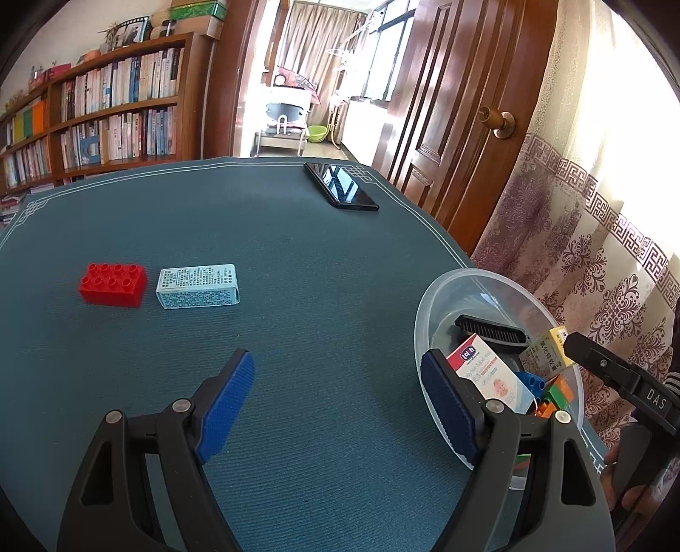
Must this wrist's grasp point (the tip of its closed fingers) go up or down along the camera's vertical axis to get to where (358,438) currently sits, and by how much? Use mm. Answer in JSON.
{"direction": "down", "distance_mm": 66}

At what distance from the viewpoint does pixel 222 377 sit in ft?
0.280

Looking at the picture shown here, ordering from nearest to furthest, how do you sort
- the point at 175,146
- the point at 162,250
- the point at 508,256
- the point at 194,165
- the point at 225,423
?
the point at 225,423 < the point at 162,250 < the point at 194,165 < the point at 508,256 < the point at 175,146

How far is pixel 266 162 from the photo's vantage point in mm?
428

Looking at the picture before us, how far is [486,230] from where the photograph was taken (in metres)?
0.482

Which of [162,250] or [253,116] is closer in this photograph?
[162,250]

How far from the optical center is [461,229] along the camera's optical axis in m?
0.616

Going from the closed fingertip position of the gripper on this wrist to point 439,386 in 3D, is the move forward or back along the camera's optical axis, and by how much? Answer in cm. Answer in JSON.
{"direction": "back", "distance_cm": 4.1}

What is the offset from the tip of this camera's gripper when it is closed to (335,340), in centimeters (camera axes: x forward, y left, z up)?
(7.0, 0.0, -1.0)

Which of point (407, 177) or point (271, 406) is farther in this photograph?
point (407, 177)

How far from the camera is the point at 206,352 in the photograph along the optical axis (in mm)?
166

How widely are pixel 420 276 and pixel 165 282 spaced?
0.254 metres

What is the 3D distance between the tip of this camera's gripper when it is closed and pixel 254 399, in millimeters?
70

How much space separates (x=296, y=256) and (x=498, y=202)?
17.47 inches

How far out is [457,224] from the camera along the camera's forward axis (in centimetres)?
63.2

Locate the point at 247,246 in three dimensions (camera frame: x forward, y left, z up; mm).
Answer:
(255, 91, 38)

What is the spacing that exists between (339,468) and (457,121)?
825mm

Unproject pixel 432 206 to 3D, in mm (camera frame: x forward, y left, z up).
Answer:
(753, -301, 241)

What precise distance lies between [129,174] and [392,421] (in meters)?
0.517

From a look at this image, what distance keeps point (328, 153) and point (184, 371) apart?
3.779 metres

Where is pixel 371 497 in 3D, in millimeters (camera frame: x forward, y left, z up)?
(120, -22, -132)

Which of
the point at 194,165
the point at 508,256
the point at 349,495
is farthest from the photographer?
the point at 508,256

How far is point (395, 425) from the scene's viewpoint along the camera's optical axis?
160 mm

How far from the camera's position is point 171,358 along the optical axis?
0.502 feet

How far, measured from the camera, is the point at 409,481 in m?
0.130

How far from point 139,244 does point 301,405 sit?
22.9cm

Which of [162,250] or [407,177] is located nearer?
[162,250]
